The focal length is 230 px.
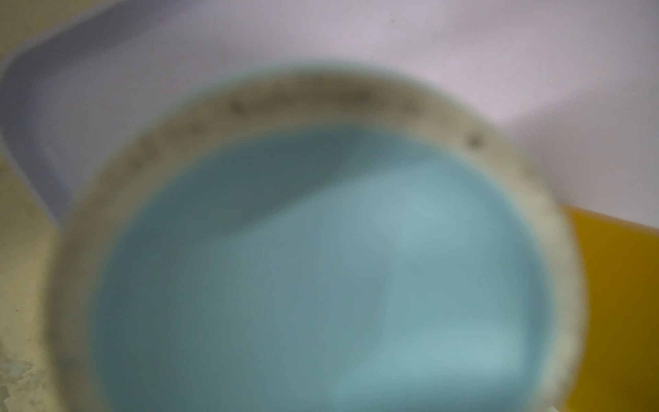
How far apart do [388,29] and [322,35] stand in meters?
0.030

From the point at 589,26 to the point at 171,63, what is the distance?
197mm

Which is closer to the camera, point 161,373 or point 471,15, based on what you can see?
point 161,373

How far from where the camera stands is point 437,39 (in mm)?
108

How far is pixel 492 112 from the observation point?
117 millimetres

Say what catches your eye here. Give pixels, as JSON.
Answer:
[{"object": "pale blue-green mug", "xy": [321, 267]}]

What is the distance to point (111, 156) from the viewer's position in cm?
11.7

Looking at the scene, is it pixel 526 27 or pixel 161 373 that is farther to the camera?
pixel 526 27

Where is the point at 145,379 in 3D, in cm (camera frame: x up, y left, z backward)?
(-6.0, 6.0, -8.1)

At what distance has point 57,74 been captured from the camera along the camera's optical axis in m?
0.105

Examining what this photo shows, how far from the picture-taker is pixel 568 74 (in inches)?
4.48

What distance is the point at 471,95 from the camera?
0.376 feet

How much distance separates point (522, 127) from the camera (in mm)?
119

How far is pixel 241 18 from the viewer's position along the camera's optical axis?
0.341 feet

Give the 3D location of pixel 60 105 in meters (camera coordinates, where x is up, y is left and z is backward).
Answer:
(0.041, 0.122, -0.110)

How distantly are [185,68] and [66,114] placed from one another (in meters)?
0.062
